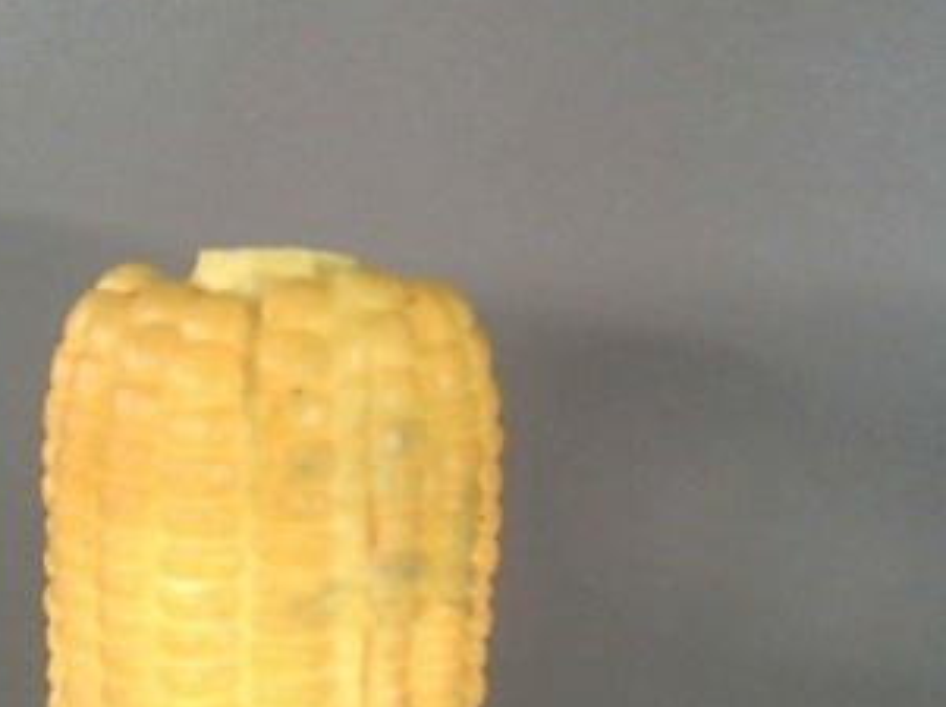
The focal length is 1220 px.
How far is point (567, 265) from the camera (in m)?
0.234
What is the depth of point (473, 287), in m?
0.236
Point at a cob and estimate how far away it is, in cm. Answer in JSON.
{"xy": [271, 425], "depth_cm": 12.6}
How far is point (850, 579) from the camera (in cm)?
24.5
